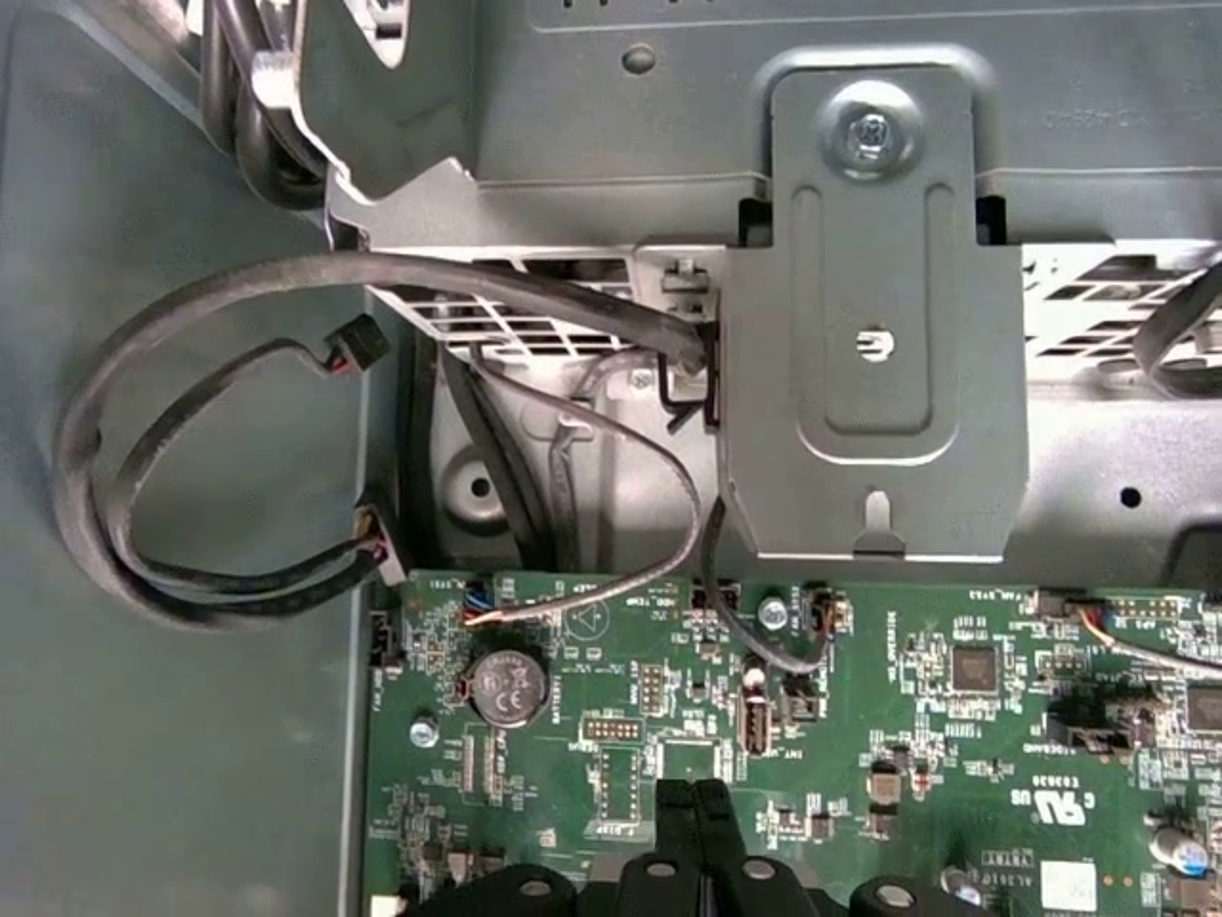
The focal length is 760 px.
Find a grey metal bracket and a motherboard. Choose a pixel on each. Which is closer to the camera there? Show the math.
Grey metal bracket: pixel (875, 386), depth ≈ 12.4 cm
Motherboard: pixel (974, 749), depth ≈ 19.5 cm
Compare the depths: 12.4 < 19.5
Closer: grey metal bracket
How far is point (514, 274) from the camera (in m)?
0.120
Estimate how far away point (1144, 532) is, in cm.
20.8
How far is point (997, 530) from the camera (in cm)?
12.1
